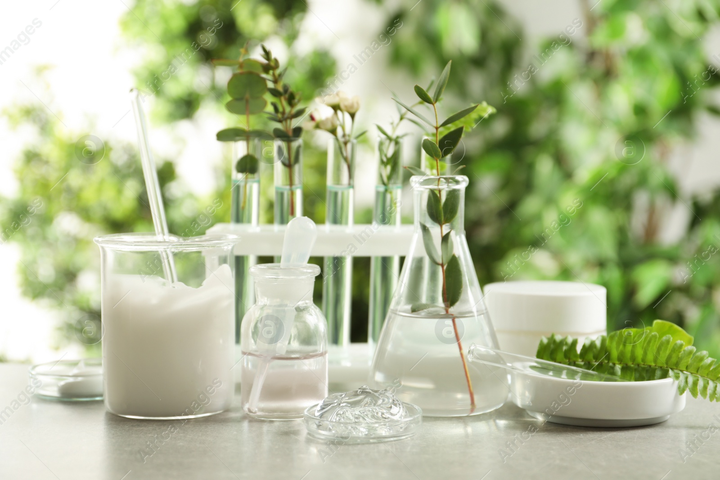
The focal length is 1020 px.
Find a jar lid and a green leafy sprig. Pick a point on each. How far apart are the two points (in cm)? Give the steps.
Jar lid: at (547, 307), depth ≈ 64.8 cm
Green leafy sprig: at (442, 207), depth ≈ 60.5 cm
Difference across the image ≈ 9.4 cm
Depth difference = 64.8 - 60.5 = 4.3 cm
Distance = sqrt(difference across the image^2 + depth difference^2) = sqrt(9.4^2 + 4.3^2) = 10.3 cm
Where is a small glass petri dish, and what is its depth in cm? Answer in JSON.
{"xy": [363, 428], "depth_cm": 55.8}
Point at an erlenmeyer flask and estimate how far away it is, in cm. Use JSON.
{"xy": [437, 314], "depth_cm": 60.6}
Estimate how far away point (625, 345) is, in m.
0.610
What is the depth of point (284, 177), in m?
0.678
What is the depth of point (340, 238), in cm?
66.6
